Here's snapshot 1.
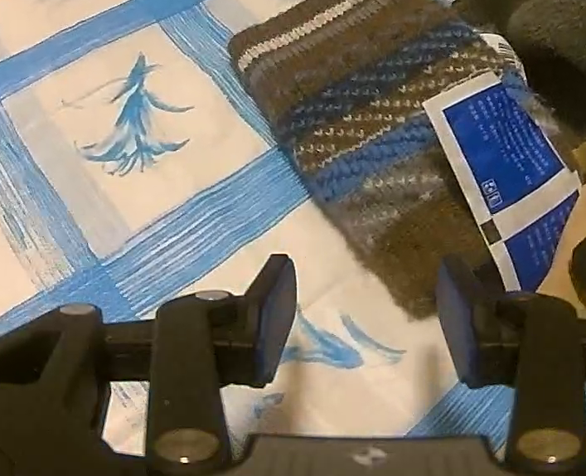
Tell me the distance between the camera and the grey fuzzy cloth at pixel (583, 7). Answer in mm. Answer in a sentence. The distance from the camera to the grey fuzzy cloth at pixel (583, 7) is 214mm.
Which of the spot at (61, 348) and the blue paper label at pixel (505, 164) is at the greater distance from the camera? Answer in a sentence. Of the spot at (61, 348) and the blue paper label at pixel (505, 164), the one farther from the camera is the blue paper label at pixel (505, 164).
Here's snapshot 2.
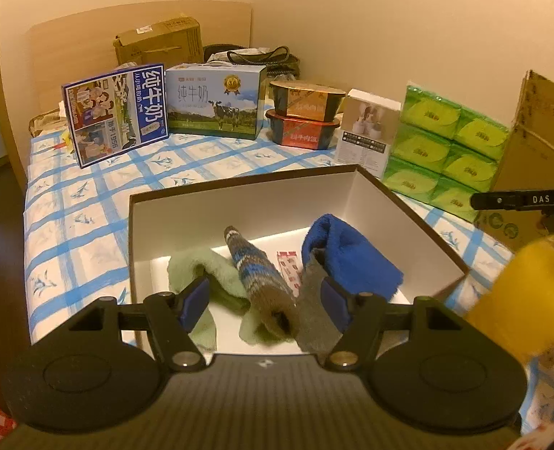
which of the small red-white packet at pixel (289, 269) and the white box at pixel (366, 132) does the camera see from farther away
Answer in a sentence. Of the small red-white packet at pixel (289, 269) and the white box at pixel (366, 132), the one sitting further away is the white box.
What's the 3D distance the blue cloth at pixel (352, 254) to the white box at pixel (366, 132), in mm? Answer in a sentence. The distance from the blue cloth at pixel (352, 254) to the white box at pixel (366, 132) is 385mm.
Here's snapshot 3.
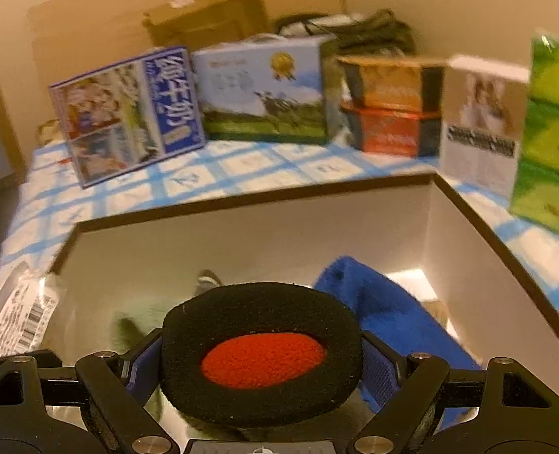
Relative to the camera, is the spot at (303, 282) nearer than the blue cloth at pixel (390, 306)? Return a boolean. False
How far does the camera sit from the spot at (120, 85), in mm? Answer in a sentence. The range from the camera to the spot at (120, 85) is 648mm.
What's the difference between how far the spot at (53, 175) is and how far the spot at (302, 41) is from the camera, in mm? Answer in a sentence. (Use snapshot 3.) The additional distance from the camera to the spot at (53, 175), beyond the spot at (302, 41), is 149mm.
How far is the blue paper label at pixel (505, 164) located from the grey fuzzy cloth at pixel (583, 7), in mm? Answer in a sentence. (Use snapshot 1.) Measured in 3D, the distance from the blue paper label at pixel (505, 164) to the grey fuzzy cloth at pixel (583, 7) is 79mm.
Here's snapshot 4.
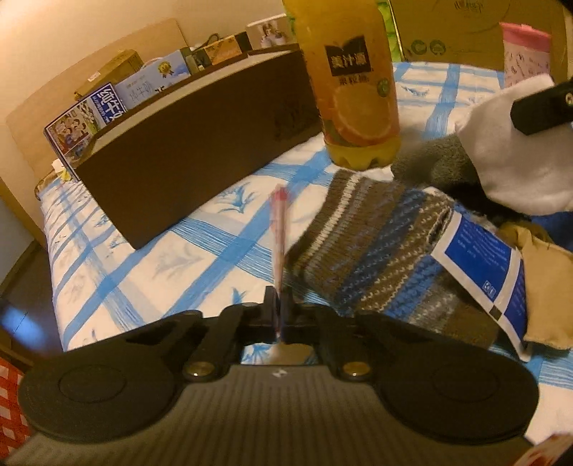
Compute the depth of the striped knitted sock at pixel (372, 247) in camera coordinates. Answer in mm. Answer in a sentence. The distance from the camera to the striped knitted sock at pixel (372, 247) is 148mm.
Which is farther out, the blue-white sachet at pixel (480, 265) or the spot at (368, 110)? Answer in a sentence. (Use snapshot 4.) Given the blue-white sachet at pixel (480, 265) and the spot at (368, 110), the farther one from the lens is the spot at (368, 110).
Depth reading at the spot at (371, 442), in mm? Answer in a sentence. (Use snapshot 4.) Along the camera's viewing axis, the spot at (371, 442) is 34mm out.
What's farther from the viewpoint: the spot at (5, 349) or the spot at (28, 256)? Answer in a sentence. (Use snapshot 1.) Of the spot at (5, 349) and the spot at (28, 256), the one farther from the camera is the spot at (28, 256).
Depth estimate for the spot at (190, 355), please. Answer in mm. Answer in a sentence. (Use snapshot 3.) From the look of it, the spot at (190, 355) is 130mm from the camera.
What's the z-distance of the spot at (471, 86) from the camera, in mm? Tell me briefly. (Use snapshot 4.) The spot at (471, 86) appears at a camera distance of 337mm.
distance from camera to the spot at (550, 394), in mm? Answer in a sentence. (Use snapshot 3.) From where the picture was taken, the spot at (550, 394) is about 69mm away.
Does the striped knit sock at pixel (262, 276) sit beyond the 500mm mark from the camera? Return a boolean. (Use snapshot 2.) False
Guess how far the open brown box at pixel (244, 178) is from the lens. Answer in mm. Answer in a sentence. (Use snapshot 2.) The photo places the open brown box at pixel (244, 178) at a depth of 345mm.
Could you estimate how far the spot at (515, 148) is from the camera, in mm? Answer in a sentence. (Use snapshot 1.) The distance between the camera and the spot at (515, 148) comes out to 206mm.
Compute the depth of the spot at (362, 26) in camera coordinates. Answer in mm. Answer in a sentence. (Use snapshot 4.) The camera sees the spot at (362, 26) at a depth of 168mm.
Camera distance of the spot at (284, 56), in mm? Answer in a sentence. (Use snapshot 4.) The distance between the lens and the spot at (284, 56) is 260mm.
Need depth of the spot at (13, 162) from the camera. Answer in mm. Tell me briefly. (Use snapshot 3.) The spot at (13, 162) is at a depth of 1316mm.
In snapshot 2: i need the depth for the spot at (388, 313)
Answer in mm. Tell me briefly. The spot at (388, 313) appears at a camera distance of 84mm.
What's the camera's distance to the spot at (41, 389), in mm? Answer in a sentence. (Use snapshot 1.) The distance from the camera to the spot at (41, 389) is 75mm.
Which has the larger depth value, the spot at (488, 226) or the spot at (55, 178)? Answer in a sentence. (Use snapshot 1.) Comparing how far the spot at (488, 226) and the spot at (55, 178) are from the camera, the farther is the spot at (55, 178).
